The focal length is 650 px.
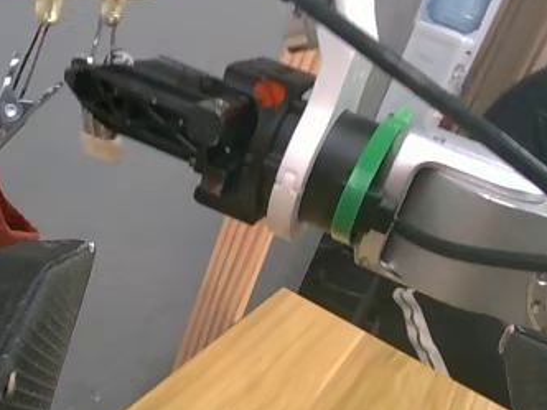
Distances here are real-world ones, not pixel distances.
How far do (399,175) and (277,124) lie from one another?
0.049 metres

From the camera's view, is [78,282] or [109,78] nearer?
[78,282]

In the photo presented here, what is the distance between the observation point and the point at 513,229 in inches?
8.72

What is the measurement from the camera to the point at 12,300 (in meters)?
0.072

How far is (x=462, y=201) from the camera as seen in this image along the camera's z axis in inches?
8.99

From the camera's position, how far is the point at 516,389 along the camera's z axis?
0.336 ft

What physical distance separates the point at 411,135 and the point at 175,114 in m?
0.086

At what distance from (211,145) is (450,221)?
89 mm

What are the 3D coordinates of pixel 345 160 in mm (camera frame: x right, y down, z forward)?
(25, -16, 239)

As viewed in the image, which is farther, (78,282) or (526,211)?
(526,211)

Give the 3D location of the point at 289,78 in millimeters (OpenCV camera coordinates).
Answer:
(5, -47, 249)

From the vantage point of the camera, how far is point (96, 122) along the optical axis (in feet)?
0.864

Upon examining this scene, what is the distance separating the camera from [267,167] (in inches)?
9.70

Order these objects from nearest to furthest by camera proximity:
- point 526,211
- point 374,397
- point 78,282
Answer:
1. point 78,282
2. point 526,211
3. point 374,397

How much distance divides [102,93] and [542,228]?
0.166 m

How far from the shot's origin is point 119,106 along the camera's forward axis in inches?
9.83

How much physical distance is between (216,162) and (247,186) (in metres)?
0.016

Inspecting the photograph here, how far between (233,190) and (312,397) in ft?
1.026

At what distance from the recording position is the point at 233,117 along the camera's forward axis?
23.6 centimetres

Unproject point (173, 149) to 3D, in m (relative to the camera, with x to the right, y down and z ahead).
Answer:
(-0.038, -0.021, 0.249)

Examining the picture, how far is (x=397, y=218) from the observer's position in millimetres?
241

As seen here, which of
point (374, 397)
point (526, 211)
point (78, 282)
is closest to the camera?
point (78, 282)

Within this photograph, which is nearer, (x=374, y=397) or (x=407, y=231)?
(x=407, y=231)
